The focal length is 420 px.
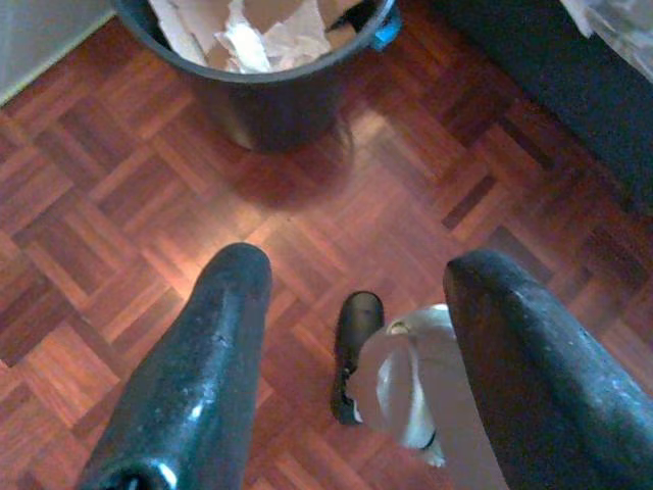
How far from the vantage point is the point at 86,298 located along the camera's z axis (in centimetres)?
63.6

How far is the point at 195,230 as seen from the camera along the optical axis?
2.154 ft

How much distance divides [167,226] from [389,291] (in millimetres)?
367

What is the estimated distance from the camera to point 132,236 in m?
0.652

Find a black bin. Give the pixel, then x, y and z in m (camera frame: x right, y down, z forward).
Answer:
[265,61], at (-0.074, -0.234, 0.517)

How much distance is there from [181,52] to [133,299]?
372 mm

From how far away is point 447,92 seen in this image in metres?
0.702

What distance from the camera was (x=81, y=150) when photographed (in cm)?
66.8

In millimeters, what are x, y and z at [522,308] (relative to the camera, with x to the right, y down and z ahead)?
(35, 11, 71)

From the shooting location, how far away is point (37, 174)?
660 mm

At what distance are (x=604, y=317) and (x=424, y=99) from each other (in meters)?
0.463

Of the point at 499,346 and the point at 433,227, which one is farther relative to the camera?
the point at 433,227

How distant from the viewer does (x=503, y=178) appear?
68.4 cm

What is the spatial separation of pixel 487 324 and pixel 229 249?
58 mm

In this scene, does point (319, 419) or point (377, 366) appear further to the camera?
point (319, 419)

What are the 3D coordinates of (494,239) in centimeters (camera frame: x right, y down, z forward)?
(27.7, -1.2, 66.7)

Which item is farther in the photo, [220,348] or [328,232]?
[328,232]

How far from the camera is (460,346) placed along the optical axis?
0.328 feet
